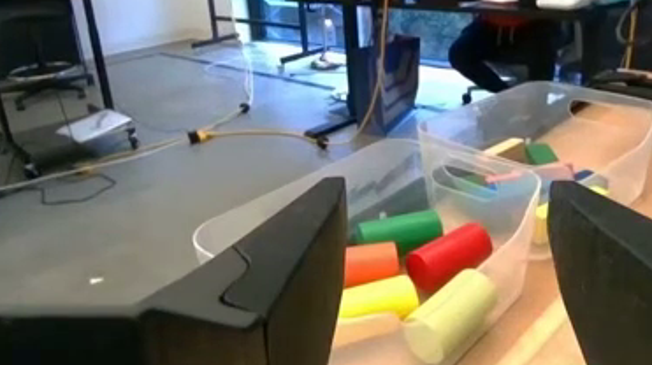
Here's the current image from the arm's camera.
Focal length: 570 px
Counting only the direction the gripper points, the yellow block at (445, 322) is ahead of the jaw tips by 165 mm.
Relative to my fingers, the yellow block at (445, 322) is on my right.
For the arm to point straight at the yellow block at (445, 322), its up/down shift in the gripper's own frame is 168 mm down.
